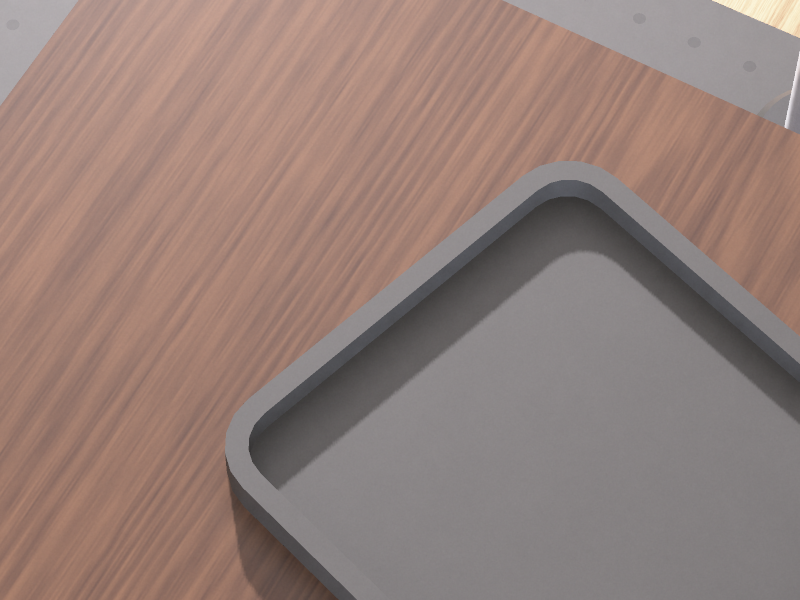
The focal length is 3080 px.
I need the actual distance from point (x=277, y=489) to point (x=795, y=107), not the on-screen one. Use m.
0.589 m
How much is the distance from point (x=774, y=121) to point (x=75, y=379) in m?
0.629 m
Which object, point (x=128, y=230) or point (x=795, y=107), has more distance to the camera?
point (x=795, y=107)
